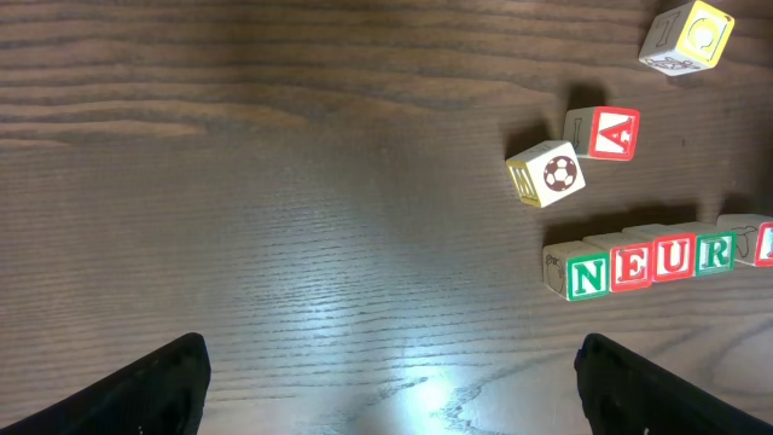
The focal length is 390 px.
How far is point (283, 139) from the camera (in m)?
0.24
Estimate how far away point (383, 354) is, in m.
0.27
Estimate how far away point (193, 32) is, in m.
0.22
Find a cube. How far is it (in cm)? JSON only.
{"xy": [689, 35], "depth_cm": 22.7}
